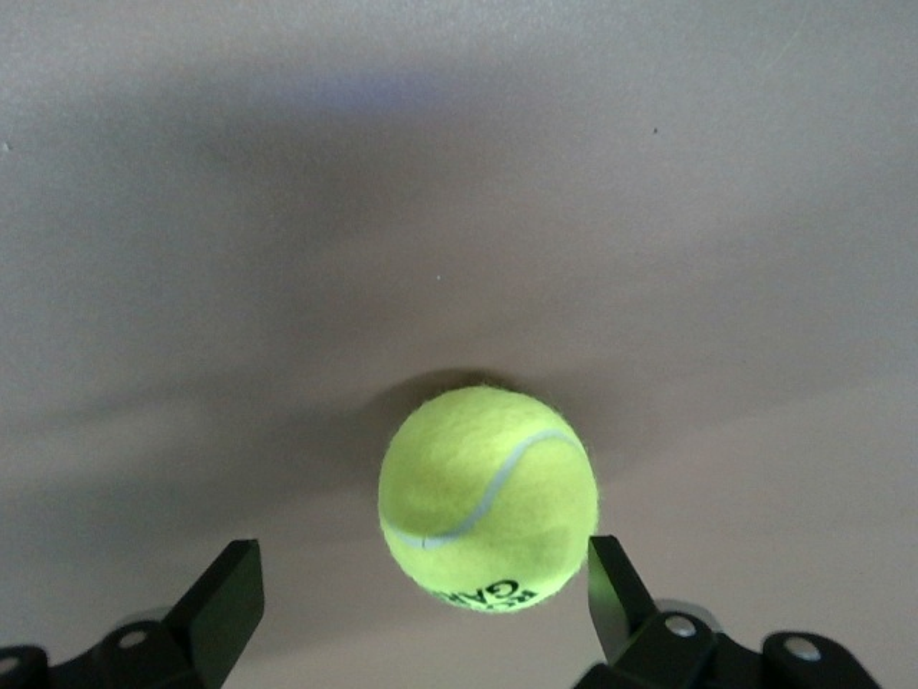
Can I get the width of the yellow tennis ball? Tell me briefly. 6.5 cm, roughly.
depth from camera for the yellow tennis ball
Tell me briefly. I'd say 14.9 cm.
